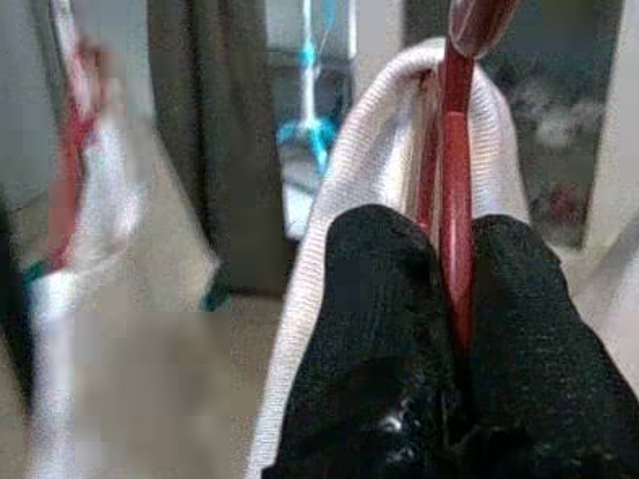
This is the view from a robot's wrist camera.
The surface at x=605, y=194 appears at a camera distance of 30.3 inches.
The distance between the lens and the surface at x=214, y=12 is 47.2 inches.
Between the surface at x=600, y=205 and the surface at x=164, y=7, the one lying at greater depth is the surface at x=164, y=7.
